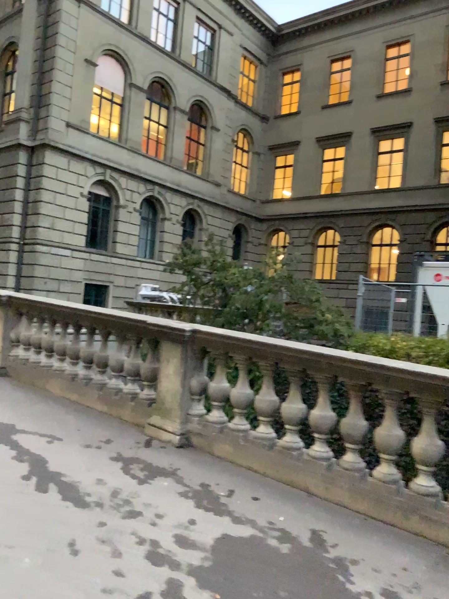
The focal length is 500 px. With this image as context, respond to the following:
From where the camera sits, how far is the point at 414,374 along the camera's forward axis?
3.20m

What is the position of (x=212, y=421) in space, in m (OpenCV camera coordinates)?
(-0.09, 1.10, 4.26)

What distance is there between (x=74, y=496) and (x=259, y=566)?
130 cm

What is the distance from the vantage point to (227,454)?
411 centimetres

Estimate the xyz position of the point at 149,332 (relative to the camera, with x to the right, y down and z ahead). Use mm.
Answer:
(-714, 379, 4809)

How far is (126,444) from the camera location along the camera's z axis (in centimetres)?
423

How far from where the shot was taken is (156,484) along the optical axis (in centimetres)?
354

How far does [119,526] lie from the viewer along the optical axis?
2.92 metres

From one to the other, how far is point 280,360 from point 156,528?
1.54 m

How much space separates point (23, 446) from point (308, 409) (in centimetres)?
228

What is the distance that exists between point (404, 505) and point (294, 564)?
37.3 inches

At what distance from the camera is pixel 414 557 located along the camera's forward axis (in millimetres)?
2893

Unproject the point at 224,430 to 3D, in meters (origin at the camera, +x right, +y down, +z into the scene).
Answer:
(0.01, 1.16, 4.19)

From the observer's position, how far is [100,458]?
389cm

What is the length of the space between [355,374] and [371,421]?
34cm

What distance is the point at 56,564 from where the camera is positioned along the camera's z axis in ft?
8.21

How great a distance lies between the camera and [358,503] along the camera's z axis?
3.40 m
